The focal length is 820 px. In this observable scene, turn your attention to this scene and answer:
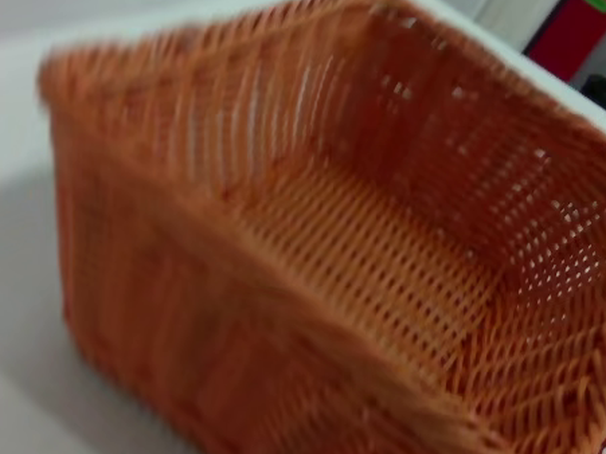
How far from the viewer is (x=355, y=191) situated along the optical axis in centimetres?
43.7

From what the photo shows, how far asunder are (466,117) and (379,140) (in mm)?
47

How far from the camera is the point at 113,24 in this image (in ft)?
1.59

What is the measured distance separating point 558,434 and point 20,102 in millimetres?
277

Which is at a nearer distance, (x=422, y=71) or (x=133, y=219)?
(x=133, y=219)

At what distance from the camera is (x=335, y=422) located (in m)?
0.21

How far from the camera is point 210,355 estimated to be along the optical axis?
0.23 metres

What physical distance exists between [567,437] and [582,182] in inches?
8.24

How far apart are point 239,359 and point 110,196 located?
57 mm

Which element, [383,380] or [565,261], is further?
[565,261]

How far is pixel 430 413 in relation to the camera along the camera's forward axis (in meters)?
0.20

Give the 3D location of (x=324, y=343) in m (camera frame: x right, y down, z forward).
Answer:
(0.005, 0.029, 0.201)

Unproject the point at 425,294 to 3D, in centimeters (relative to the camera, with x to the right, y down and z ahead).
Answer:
(5.9, 3.3, 39.3)

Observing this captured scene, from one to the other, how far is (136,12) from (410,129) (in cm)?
18.8

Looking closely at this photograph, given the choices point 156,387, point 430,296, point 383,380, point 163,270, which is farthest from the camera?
point 430,296

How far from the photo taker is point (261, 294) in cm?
20.5

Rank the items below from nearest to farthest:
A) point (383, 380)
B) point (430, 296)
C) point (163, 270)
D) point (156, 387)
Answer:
point (383, 380), point (163, 270), point (156, 387), point (430, 296)

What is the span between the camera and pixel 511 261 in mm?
434

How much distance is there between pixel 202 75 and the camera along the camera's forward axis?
31.7 cm

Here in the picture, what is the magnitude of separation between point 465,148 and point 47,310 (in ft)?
0.78

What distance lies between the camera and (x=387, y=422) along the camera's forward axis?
0.664 ft

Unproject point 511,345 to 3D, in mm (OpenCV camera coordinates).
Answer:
(90, 52, 357)

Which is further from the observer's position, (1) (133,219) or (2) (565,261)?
(2) (565,261)
